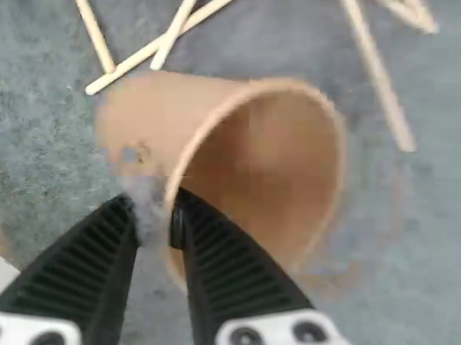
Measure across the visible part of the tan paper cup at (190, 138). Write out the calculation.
True size ≈ 12.7 cm
Endpoints: (101, 106), (339, 193)
Size in pixels = √((339 - 101)² + (193 - 106)²) = 253 px
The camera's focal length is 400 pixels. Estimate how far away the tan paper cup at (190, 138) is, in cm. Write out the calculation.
Distance = focal length × true size / size in pixels = 400 × 12.7 / 253 = 20.1 cm
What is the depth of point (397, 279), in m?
0.29
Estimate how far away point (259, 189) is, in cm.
19.5
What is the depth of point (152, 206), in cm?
11.9
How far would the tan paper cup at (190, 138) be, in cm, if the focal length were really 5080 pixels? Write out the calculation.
Distance = focal length × true size / size in pixels = 5080 × 12.7 / 253 = 255.0 cm
